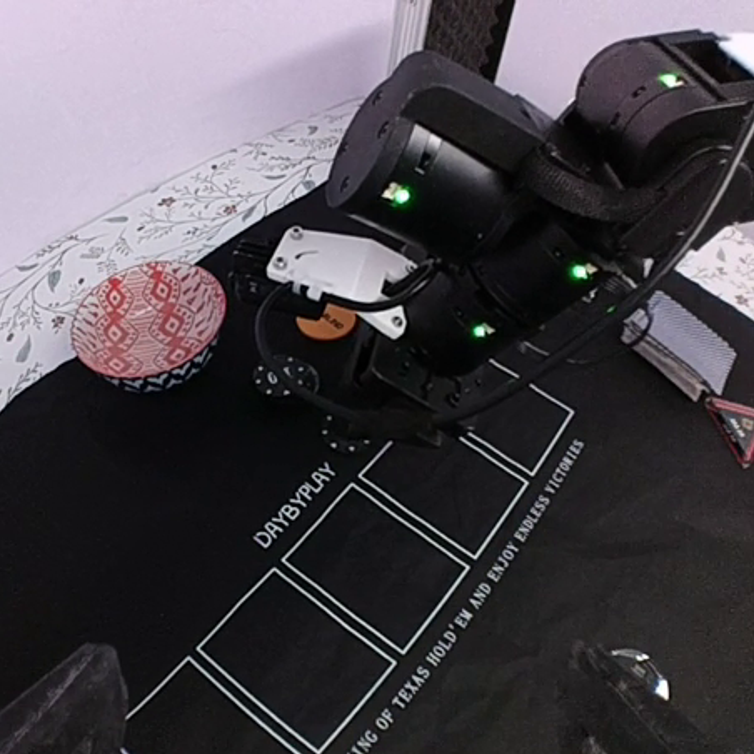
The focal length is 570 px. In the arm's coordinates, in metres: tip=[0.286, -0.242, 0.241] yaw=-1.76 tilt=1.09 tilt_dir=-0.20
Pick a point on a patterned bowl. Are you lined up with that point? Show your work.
Patterned bowl: at (149, 324)
Going straight down, the gripper lands at: (330, 736)
Error right in the picture ~ -0.149 m
Error up in the picture ~ 0.294 m
Picture right, in the arm's axes = (cos(yaw), sin(yaw)) = (cos(-1.76), sin(-1.76)) = (-0.188, -0.982)
Picture up, in the arm's axes = (-sin(yaw), cos(yaw)) = (0.982, -0.188)
Move = error right * picture right + error up * picture up = -0.149 * (-0.188, -0.982) + 0.294 * (0.982, -0.188) = (0.317, 0.091) m
New position = tip + move = (0.286, -0.242) + (0.317, 0.091) = (0.603, -0.151) m
Length of the move = sqrt(0.317**2 + 0.091**2) = 0.330 m
Lined up (within 0.02 m)? 0.330 >= 0.02, so no
